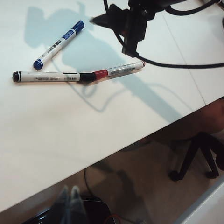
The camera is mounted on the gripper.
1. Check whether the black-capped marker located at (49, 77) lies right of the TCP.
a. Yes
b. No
b
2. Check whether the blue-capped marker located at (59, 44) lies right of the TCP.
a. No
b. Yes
a
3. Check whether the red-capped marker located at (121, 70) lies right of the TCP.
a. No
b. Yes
b
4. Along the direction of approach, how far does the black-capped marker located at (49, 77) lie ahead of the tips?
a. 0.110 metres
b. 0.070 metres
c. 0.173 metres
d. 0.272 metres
d
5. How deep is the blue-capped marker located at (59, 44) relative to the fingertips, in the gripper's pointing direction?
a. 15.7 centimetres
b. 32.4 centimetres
b
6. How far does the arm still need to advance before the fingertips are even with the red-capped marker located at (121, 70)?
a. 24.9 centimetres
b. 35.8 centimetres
b
